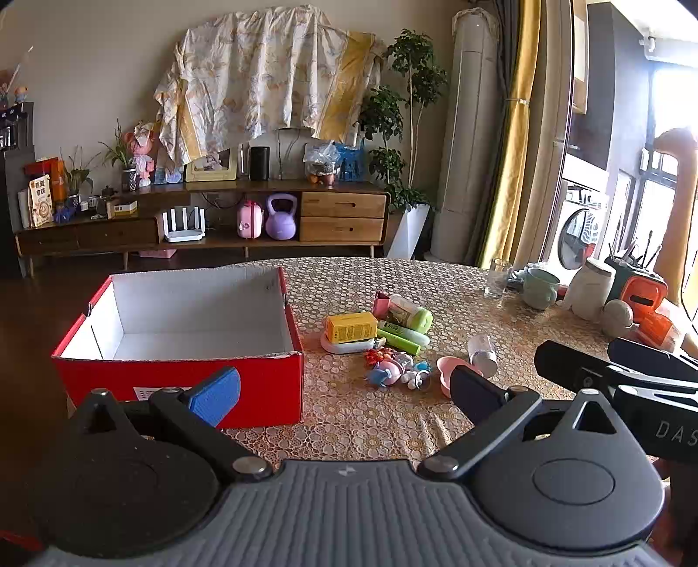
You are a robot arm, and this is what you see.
**Question:** Which is the more faraway one, the empty red box at (183, 374) or the small white cup at (482, 354)?
**Answer:** small white cup

**Question:** the camera and the green-capped bottle at (410, 315) more than 30 cm apart?
**Answer:** yes

**Question:** how far between the green-capped bottle at (410, 315) and the sideboard at (225, 242)
Measure in cm.
**Answer:** 156.8

